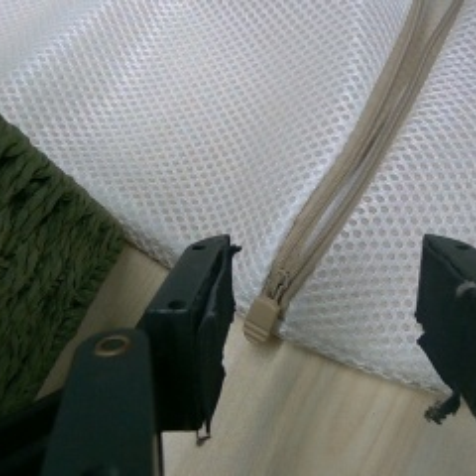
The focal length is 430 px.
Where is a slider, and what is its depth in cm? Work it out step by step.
Pixel: (264, 316)
Endpoints: (253, 341), (269, 298)
Span in the image = √((269 - 253)² + (341 - 298)²) = 46 px
Actual span ≈ 1.7 cm
Distance = focal length × actual span / span in the image = 430 × 1.7 / 46 = 15.9 cm
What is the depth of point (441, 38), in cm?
19.9
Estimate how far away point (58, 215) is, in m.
0.14
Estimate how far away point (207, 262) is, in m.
0.09
